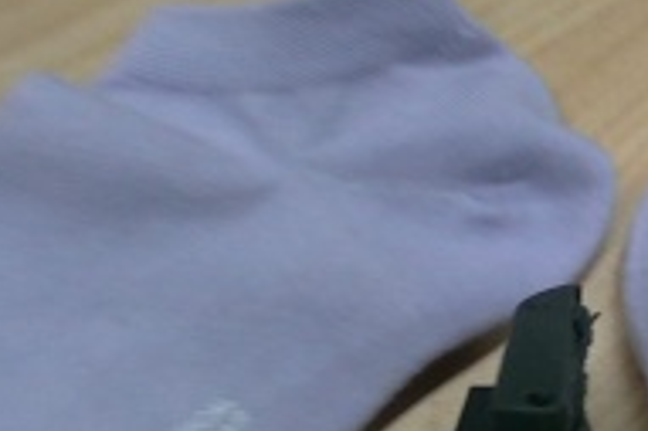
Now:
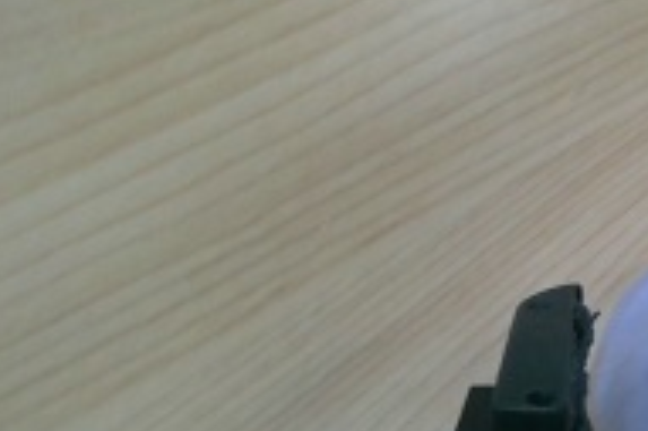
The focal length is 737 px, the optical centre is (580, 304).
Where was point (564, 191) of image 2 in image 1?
[580, 71]
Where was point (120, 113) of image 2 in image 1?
out of view
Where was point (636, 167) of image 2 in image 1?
out of view
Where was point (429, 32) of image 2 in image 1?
out of view
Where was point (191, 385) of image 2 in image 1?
hidden
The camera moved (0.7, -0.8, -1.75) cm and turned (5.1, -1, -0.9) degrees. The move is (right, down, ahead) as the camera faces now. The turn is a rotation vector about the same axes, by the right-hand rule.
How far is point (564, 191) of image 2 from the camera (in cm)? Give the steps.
Match in image 1: (580, 71)
Lens distortion: small
With the camera's turn undone = (580, 71) rotated by (-5.1, 1, 0.9) degrees = (596, 141)
Parallax in y = 141 - 191 = -50 px
Pixels from centre = 141 - 304 = -163 px
Depth = (focal length * move down - pixels from centre * move ahead) / parallax = (737 * (-0.8) - (-163) * (-1.75)) / (-50) = (-589.6 - 285.25) / (-50) = -874.85 / (-50) = 17.5 cm
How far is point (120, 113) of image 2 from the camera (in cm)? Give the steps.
Match in image 1: out of view, so can't triangulate
Depth: about 16.9 cm
